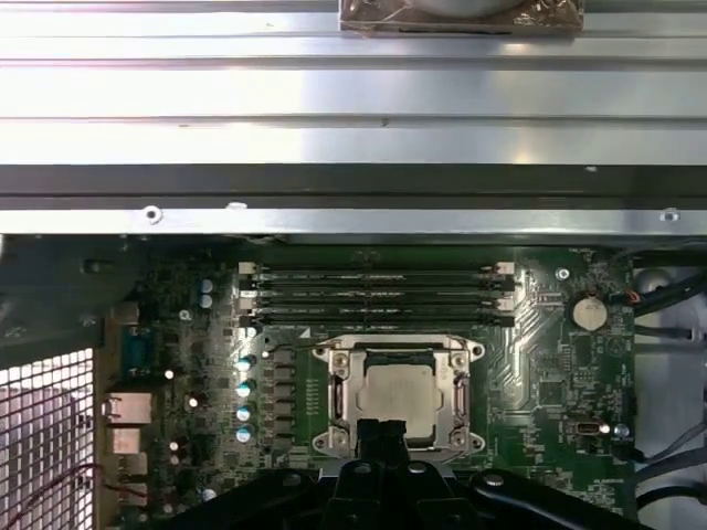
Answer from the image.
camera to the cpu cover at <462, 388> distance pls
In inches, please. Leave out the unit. 10.1
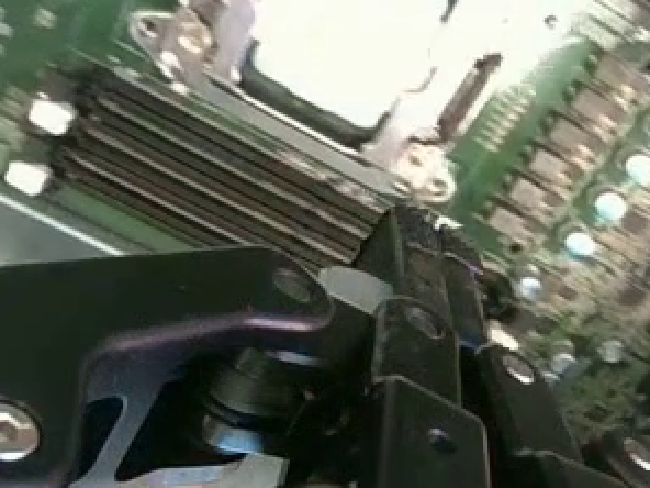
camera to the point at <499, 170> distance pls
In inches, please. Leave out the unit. 10.2
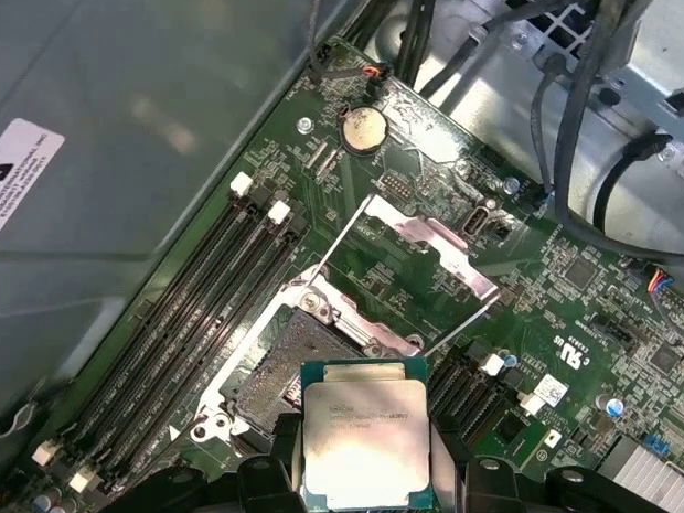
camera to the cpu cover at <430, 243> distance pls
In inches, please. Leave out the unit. 8.0
